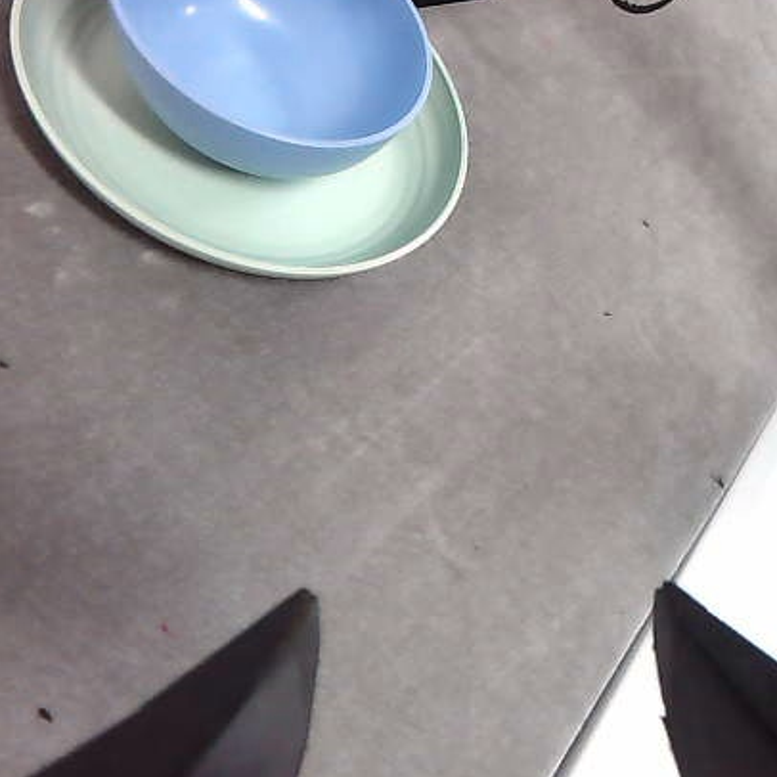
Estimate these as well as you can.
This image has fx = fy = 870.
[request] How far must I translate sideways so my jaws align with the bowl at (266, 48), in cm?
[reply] 10.8 centimeters left.
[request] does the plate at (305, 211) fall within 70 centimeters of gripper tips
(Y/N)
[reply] Y.
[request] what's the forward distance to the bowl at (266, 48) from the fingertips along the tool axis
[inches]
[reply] 13.7 inches.
